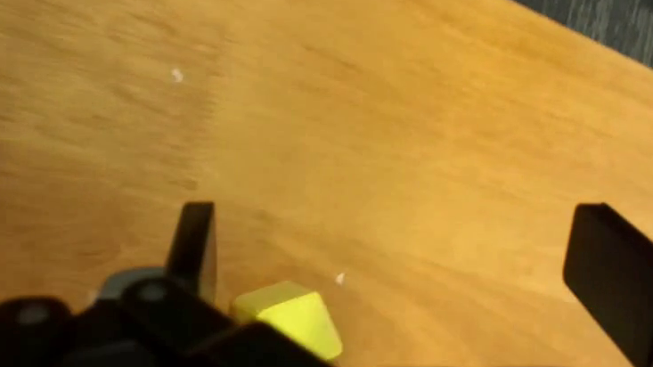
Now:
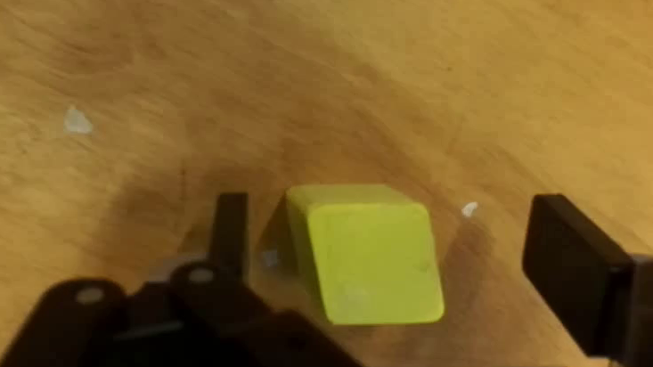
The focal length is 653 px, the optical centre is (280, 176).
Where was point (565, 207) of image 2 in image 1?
on the gripper
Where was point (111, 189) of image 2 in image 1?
hidden
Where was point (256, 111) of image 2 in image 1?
hidden
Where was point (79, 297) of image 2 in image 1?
on the gripper
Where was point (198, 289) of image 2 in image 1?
on the gripper
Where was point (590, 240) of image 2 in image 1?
on the gripper
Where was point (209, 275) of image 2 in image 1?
on the gripper
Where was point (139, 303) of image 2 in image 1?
on the gripper
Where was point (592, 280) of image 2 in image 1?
on the gripper
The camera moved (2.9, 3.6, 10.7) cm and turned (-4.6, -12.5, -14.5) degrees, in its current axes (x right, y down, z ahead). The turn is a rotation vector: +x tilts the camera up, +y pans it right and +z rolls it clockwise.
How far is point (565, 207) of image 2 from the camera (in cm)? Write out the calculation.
Same point in image 1: it moves with the camera, so can't triangulate
Estimated depth ≈ 15.2 cm
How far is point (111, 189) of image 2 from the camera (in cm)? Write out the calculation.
Same point in image 1: hidden, so can't triangulate
Estimated depth ≈ 19.1 cm
